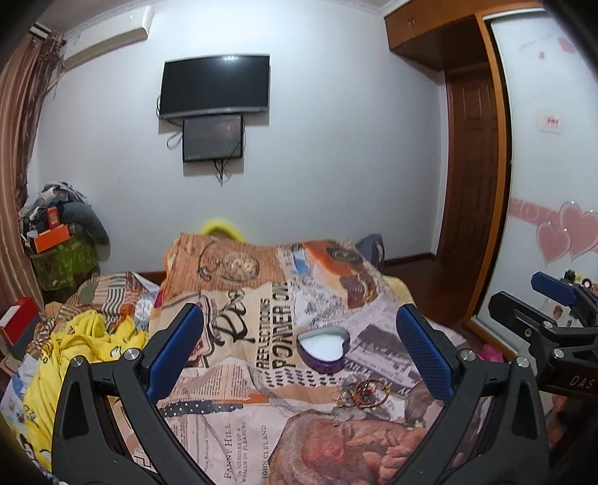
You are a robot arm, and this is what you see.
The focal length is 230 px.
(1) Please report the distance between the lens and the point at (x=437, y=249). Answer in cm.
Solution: 209.6cm.
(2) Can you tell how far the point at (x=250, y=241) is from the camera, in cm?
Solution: 161.3cm.
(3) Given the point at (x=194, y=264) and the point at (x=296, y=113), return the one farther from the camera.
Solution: The point at (x=296, y=113).
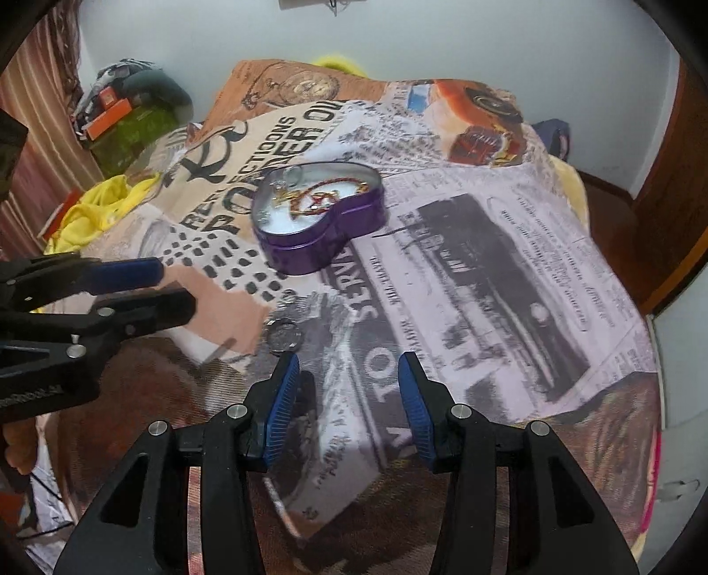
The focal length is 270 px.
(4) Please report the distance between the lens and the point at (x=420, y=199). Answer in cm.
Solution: 21.1cm.
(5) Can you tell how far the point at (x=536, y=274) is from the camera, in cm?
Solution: 15.3cm.
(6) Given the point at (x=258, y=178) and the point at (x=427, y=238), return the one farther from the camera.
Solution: The point at (x=258, y=178).
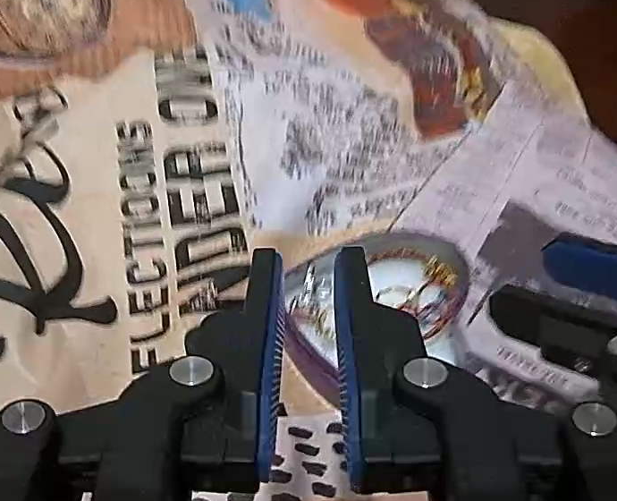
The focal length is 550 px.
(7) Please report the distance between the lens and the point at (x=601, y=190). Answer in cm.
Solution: 34.8cm.
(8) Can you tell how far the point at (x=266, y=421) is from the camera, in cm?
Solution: 8.0cm.
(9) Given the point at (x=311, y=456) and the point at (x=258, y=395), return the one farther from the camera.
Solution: The point at (x=311, y=456).
